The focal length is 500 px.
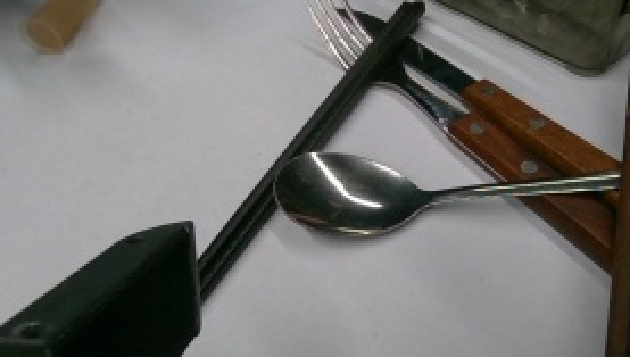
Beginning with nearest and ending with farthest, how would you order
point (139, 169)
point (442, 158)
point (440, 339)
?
point (440, 339) → point (442, 158) → point (139, 169)

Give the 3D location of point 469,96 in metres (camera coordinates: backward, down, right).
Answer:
(-0.197, -0.033, 0.063)

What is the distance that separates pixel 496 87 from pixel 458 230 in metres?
0.069

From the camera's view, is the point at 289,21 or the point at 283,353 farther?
the point at 289,21

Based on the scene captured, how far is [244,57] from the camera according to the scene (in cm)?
25.8

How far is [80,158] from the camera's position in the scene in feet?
0.739

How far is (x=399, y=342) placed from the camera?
0.459 feet

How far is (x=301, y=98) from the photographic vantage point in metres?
0.227

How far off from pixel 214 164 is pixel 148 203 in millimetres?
29

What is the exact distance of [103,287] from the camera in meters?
0.068

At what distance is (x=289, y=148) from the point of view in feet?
0.644

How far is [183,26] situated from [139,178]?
0.118m

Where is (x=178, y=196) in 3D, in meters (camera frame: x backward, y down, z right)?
(-0.199, 0.007, -0.052)

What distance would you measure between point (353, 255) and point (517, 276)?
0.053m

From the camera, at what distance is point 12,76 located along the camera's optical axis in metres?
0.282

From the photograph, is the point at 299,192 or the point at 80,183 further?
the point at 80,183

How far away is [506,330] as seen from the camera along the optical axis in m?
0.136

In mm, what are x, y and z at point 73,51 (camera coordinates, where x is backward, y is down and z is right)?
(-291, -69, -130)

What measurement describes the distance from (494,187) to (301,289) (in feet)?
0.241

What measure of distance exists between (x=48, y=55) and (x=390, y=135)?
20.2 cm

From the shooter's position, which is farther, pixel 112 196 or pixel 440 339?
pixel 112 196

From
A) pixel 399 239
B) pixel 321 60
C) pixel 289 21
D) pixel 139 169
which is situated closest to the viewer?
pixel 399 239

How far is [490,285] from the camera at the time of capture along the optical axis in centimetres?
14.6
